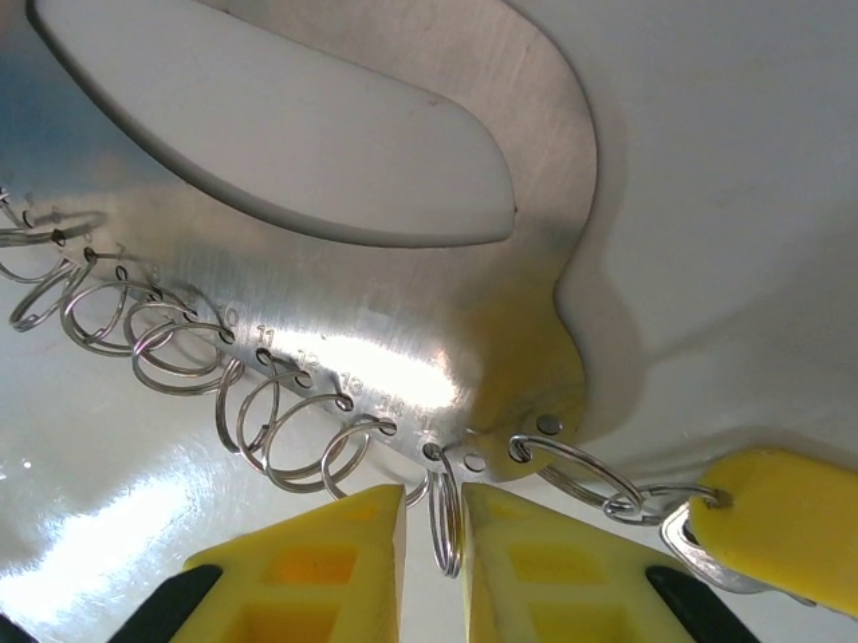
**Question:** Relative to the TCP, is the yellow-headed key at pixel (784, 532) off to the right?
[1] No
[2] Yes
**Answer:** 2

